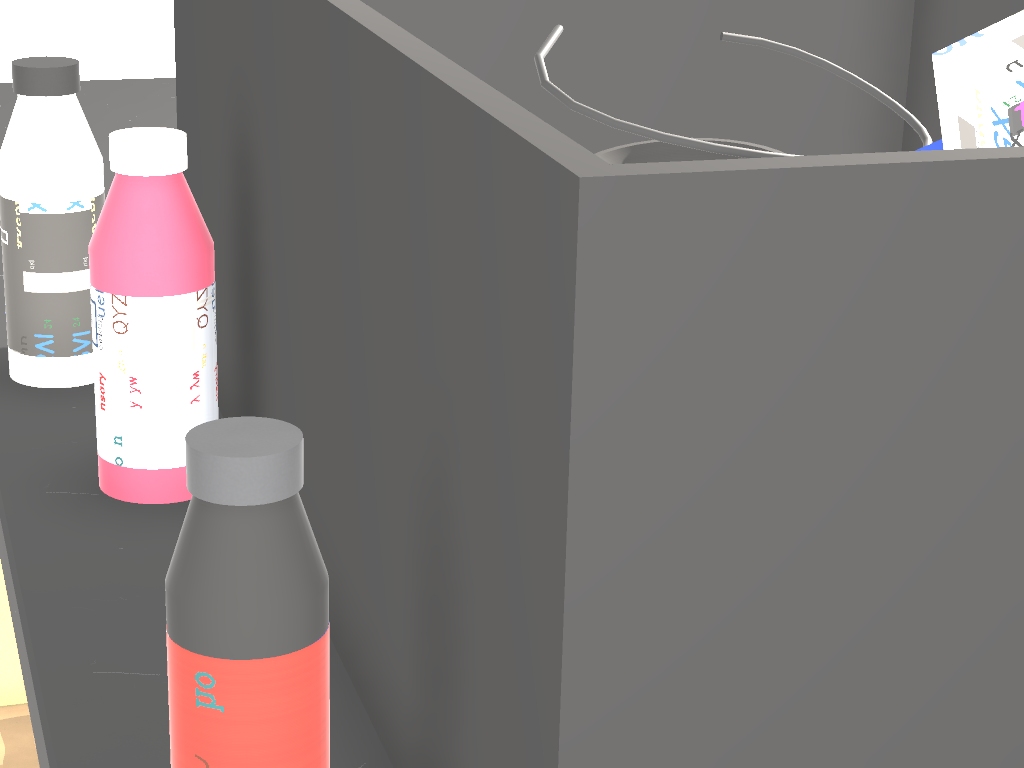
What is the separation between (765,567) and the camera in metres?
0.45

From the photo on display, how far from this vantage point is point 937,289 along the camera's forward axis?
0.44 meters

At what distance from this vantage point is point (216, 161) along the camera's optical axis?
87.3 cm

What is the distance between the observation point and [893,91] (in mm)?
1083

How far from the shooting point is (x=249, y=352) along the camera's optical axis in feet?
2.71

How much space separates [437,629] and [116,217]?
0.30 m

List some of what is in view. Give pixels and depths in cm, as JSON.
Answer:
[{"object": "bottle", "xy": [247, 606], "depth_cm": 51.0}]

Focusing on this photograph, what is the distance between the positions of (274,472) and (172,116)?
107.0 cm

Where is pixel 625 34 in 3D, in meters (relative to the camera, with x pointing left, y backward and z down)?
(-0.058, -1.029, -0.178)

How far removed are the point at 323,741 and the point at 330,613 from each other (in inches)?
6.34

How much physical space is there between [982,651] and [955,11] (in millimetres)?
619

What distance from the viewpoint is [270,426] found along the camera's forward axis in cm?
52.5

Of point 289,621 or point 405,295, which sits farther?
point 405,295

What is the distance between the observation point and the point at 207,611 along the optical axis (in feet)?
1.68

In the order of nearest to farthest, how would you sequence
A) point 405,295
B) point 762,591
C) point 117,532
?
1. point 762,591
2. point 405,295
3. point 117,532

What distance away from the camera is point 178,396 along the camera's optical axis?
31.49 inches

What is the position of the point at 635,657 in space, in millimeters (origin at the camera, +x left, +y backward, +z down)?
(-27, -449, 61)

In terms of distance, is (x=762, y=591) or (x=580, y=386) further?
(x=762, y=591)
